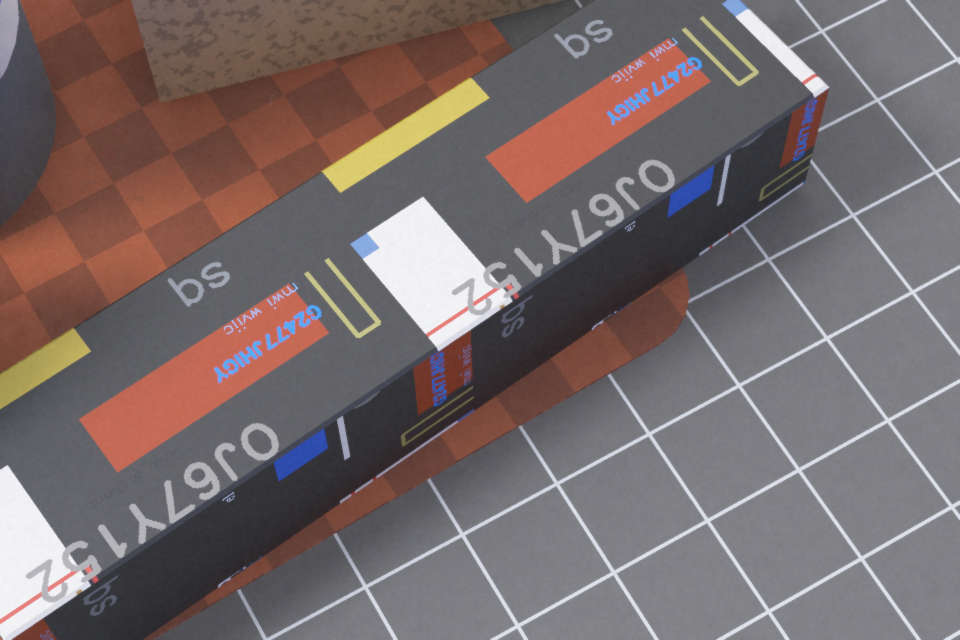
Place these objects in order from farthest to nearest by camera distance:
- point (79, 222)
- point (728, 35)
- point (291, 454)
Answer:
point (79, 222) > point (728, 35) > point (291, 454)

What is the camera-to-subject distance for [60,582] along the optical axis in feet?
1.182

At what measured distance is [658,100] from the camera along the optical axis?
40.9cm

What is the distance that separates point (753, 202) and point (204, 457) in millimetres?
140

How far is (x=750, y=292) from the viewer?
0.433 metres

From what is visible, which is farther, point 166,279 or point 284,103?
point 284,103

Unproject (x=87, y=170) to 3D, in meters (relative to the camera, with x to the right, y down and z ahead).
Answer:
(-0.092, -0.035, 0.450)

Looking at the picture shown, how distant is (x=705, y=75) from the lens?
0.412m

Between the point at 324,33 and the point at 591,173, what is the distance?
0.088 metres

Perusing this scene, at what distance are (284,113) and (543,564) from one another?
12.8 cm

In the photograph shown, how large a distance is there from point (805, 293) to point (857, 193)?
0.098 feet

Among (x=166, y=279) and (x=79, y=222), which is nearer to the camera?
(x=166, y=279)

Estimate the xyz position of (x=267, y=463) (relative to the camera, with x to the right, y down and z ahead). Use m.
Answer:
(-0.041, 0.028, 0.371)

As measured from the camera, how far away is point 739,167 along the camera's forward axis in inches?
16.22

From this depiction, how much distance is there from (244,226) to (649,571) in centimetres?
11.1

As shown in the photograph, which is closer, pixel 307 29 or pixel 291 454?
pixel 291 454

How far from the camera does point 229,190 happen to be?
0.447 m

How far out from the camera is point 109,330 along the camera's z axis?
1.263 feet

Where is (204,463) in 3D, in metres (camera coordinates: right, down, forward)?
(-0.053, 0.028, 0.371)

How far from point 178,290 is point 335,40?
95 mm

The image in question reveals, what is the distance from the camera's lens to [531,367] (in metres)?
0.421

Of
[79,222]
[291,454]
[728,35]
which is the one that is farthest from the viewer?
[79,222]

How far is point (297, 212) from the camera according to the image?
15.63 inches
